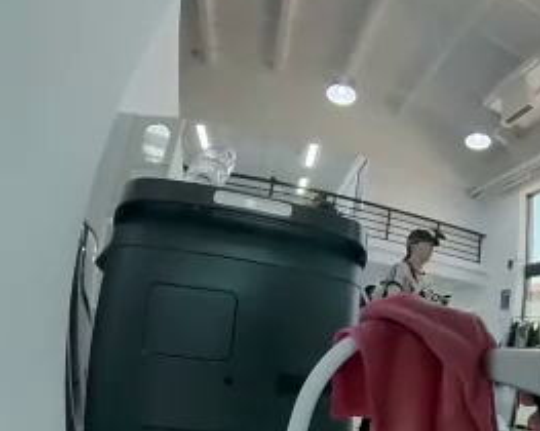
In this image, which is closer: pixel 116,101 or pixel 294,37? Pixel 116,101
How far back from the lens is pixel 380,109? Answer in centimeters. Roughly is fine. 581 centimetres
Does pixel 148,300 sit beyond the 40 centimetres mark from the camera? Yes or no? Yes
Find the depth of pixel 87,395. Answer in centimeters. Roughly is fine. 50 centimetres
Could you check if pixel 220,372 is closer to the camera than 20 centimetres? Yes or no? No
Give the depth of pixel 321,345 relative to the camera. Answer in centimeters. Roughly is fine. 53 centimetres
Can you estimate how far pixel 116,101 is from pixel 87,395? Answer in centimeters. Roughly is fine. 48 centimetres
